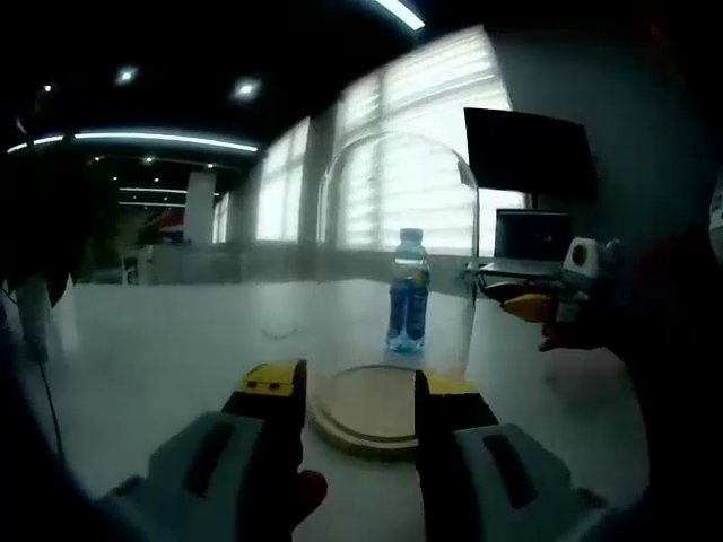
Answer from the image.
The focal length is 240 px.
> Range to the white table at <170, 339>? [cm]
31.9 cm.
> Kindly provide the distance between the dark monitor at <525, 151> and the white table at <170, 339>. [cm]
131.5 cm.
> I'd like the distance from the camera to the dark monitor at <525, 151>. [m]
0.785 m.
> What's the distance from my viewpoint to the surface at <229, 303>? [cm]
65.0 cm.
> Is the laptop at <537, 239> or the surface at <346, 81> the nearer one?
The laptop at <537, 239>.
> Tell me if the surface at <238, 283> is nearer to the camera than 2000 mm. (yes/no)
Yes.
